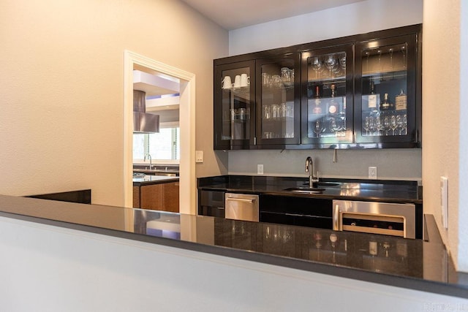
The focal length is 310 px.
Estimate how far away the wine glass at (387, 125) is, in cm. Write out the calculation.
Edges: (386, 115), (386, 135)
Physical size ≈ 16.8 cm
Apparent size = 135 − 115 = 20 px
Depth = focal length × physical size / apparent size = 310 × 16.8 / 20 = 260.4 cm
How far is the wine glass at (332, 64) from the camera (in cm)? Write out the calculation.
Edges: (330, 55), (332, 77)
Physical size ≈ 21.1 cm
Apparent size = √((332 − 330)² + (77 − 55)²) = 22 px
Depth = focal length × physical size / apparent size = 310 × 21.1 / 22 = 297.3 cm
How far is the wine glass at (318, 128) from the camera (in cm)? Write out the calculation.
Edges: (319, 118), (318, 137)
Physical size ≈ 17.7 cm
Apparent size = √((319 − 318)² + (137 − 118)²) = 19 px
Depth = focal length × physical size / apparent size = 310 × 17.7 / 19 = 288.8 cm
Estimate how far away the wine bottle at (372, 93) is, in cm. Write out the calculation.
Edges: (373, 80), (373, 108)
Physical size ≈ 24.3 cm
Apparent size = 108 − 80 = 28 px
Depth = focal length × physical size / apparent size = 310 × 24.3 / 28 = 269.0 cm
